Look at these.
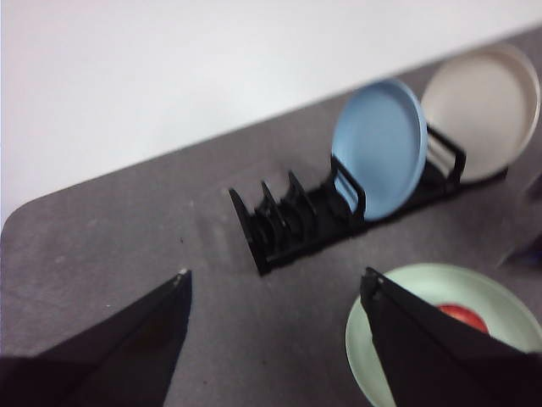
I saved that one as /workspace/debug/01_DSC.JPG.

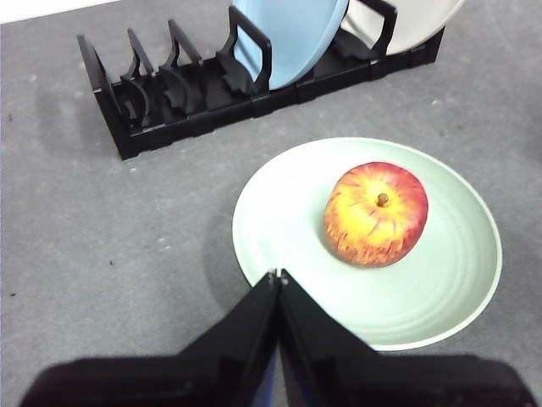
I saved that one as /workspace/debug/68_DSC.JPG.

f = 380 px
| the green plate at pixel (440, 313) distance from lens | 0.262 metres |
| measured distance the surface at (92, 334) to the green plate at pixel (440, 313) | 0.240 metres |
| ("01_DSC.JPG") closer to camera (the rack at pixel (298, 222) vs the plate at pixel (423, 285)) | The plate |
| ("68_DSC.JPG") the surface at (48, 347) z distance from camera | 0.264 metres |
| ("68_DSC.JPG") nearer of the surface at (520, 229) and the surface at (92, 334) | The surface at (92, 334) |
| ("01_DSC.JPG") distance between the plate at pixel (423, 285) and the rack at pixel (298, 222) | 0.201 metres |
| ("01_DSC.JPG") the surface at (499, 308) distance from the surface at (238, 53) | 0.624 metres |
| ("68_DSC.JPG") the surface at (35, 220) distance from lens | 0.339 metres |
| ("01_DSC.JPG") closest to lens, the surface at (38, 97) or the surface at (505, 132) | The surface at (505, 132) |
